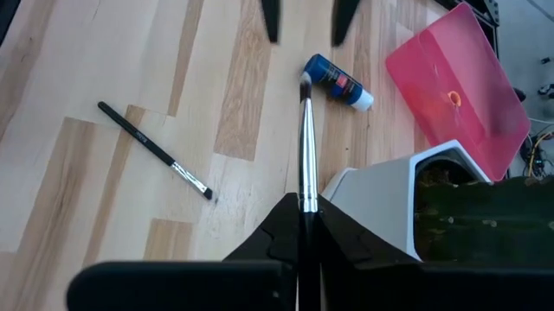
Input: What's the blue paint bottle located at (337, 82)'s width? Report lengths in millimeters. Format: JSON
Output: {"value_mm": 33}
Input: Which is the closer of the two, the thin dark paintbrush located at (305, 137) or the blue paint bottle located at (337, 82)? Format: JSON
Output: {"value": "thin dark paintbrush"}
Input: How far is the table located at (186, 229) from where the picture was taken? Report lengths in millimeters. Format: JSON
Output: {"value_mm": 269}
